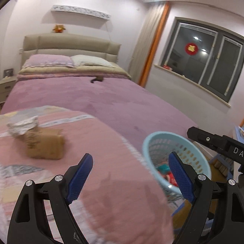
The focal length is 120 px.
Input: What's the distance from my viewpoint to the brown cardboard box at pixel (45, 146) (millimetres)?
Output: approx. 179 millimetres
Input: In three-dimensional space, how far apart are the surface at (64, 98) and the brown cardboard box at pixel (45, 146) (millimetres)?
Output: approx. 705 millimetres
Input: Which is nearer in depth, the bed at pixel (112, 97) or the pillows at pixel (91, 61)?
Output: the bed
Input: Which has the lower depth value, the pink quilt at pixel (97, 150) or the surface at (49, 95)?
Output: the pink quilt at pixel (97, 150)
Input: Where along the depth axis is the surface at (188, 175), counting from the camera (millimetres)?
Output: approx. 71 millimetres
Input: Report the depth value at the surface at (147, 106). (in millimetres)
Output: approx. 1041 millimetres
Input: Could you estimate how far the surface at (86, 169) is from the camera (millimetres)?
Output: approx. 98 millimetres
